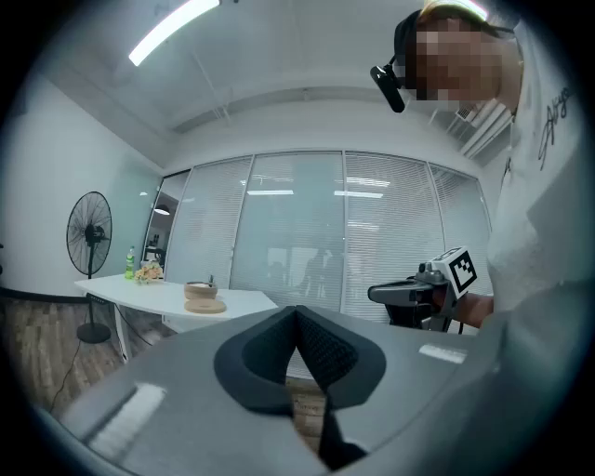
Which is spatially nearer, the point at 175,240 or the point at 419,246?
the point at 419,246

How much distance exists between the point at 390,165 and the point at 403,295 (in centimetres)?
166.4

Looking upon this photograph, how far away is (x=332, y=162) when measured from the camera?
1.424 m

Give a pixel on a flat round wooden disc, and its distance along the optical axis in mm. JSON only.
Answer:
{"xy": [205, 307], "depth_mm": 584}

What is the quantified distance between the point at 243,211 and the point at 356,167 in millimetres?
1323

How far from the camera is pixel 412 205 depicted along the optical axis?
1.192 m

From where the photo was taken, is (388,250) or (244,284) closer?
(388,250)

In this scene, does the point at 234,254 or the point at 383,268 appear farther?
the point at 234,254

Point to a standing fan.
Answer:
(89,234)

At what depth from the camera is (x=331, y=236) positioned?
49.39 inches

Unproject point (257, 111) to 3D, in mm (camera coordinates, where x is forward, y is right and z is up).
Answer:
(1843, -687, 2146)

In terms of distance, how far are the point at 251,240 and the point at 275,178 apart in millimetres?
734

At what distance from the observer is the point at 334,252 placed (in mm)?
1221

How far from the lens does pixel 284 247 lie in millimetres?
1296

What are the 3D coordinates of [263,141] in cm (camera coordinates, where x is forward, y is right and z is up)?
(163.3, -45.6, 128.4)

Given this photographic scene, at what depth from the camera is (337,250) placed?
1219mm

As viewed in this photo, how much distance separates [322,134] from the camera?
60.34 inches

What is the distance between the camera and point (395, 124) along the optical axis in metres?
1.447

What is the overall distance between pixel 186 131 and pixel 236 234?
2.930m
